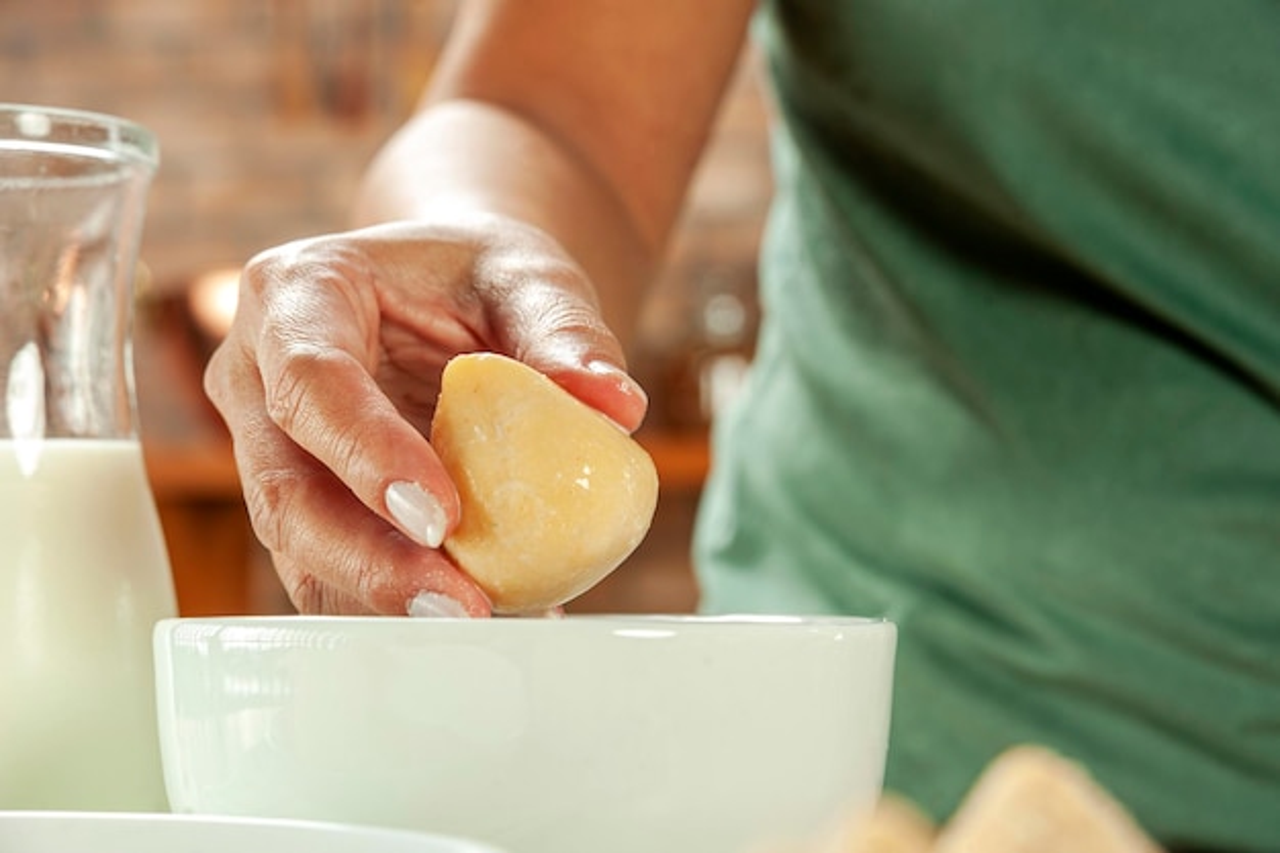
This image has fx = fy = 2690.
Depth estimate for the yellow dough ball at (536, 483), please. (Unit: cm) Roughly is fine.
62 centimeters
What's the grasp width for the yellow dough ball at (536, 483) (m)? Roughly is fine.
0.06 meters
